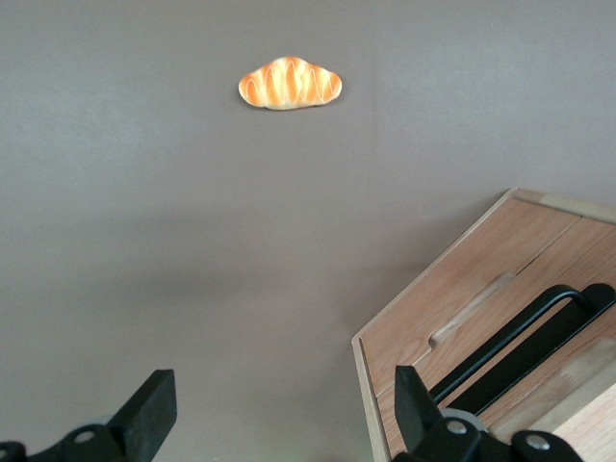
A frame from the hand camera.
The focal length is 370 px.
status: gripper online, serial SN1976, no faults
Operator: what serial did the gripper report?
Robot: SN1976
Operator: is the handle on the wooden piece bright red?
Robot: No, it's black.
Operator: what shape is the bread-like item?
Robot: It's a rounded, elongated oval with tapered ends.
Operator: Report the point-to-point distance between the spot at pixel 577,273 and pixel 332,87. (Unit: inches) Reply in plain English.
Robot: It's about 13.7 inches.
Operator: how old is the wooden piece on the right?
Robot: Can't tell its age from the photo.
